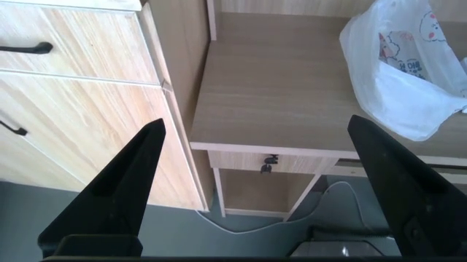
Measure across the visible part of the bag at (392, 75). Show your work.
Real size ~ 21.6 cm
Edges: (357, 100), (446, 40)
Size in the image = sqrt((446 - 357)**2 + (100 - 40)**2) = 107 px
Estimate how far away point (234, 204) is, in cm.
99.1
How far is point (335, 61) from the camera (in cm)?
60.0
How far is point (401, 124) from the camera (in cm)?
43.6
